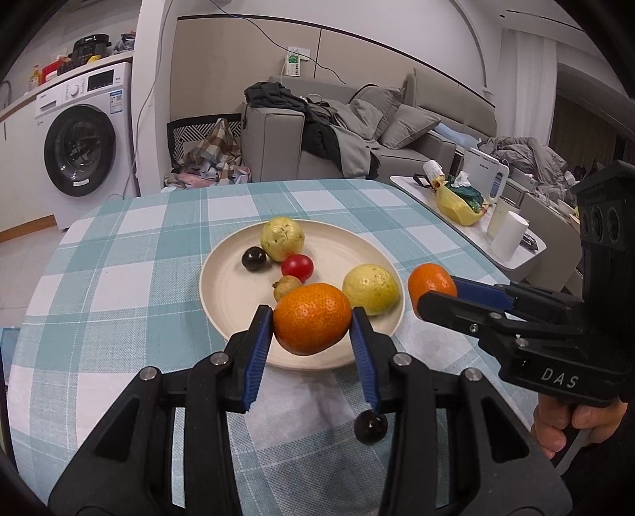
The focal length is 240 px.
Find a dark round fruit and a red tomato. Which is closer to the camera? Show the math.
Dark round fruit: pixel (371, 427), depth ≈ 14.6 cm
Red tomato: pixel (298, 266), depth ≈ 27.4 cm
Comparison: 14.6 < 27.4
Answer: dark round fruit
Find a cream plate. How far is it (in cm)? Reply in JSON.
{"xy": [230, 291], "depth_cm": 26.4}
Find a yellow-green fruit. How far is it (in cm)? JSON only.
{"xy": [371, 287], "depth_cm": 23.5}
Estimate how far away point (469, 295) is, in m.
0.17
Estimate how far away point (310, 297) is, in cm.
12.3
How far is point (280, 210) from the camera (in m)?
0.44
